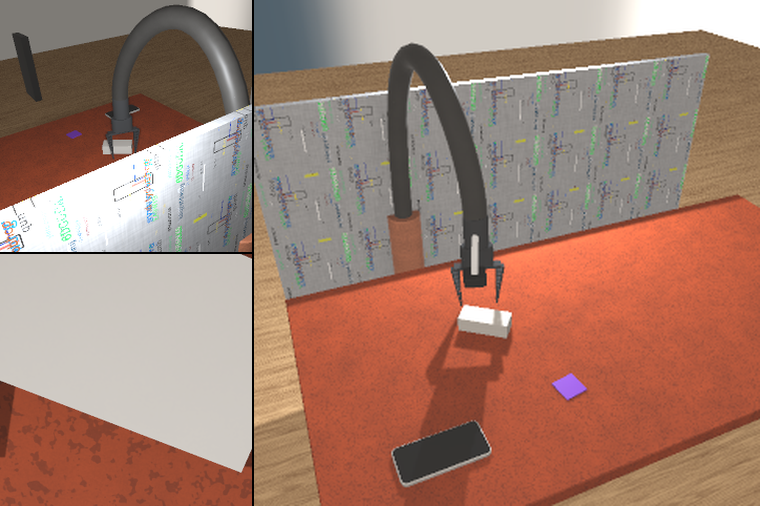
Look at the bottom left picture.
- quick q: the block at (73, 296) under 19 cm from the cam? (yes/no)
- yes
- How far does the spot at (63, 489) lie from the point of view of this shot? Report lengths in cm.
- 12.6 cm
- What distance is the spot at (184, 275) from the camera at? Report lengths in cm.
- 8.1 cm
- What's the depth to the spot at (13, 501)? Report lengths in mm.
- 128 mm
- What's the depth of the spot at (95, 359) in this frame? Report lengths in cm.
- 8.6 cm
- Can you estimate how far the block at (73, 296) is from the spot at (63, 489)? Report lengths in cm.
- 6.9 cm
